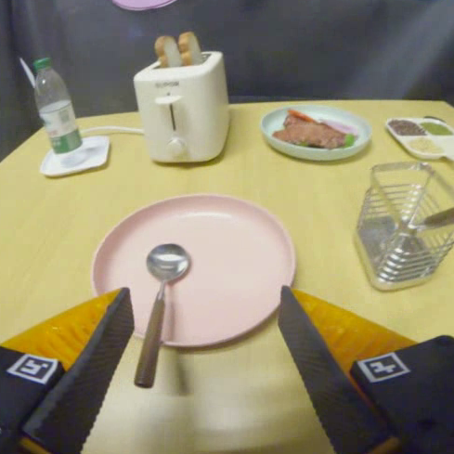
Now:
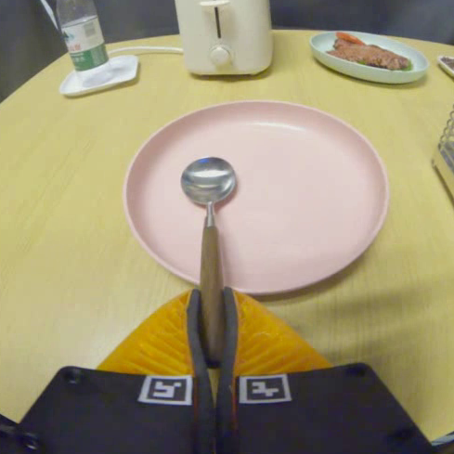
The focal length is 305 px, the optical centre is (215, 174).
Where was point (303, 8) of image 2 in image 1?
[262, 78]
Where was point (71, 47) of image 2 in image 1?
[49, 132]
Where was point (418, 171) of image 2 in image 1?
[338, 245]
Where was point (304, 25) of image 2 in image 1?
[264, 95]
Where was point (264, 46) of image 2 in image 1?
[215, 135]
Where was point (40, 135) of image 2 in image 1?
[26, 212]
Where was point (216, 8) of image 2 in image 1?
[170, 104]
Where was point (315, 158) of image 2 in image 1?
[245, 242]
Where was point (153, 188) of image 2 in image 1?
[116, 267]
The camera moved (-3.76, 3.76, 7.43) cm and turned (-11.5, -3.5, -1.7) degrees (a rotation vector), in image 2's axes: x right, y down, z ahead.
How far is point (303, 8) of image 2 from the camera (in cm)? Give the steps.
Same point in image 1: (262, 78)
Lens distortion: too large to triangulate
Estimated depth ≈ 66.3 cm
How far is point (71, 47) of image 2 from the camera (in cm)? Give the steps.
Same point in image 1: (49, 132)
Lens distortion: too large to triangulate
Estimated depth ≈ 41.9 cm
